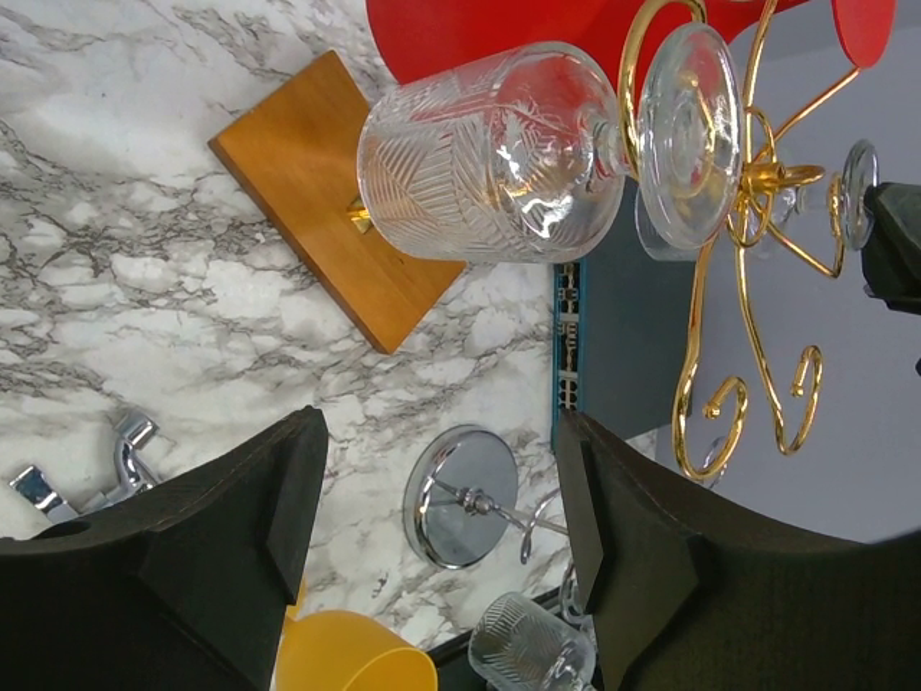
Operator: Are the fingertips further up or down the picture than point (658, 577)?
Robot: up
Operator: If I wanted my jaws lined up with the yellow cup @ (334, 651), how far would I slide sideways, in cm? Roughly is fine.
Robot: left: 7 cm
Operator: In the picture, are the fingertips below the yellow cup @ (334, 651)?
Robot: no
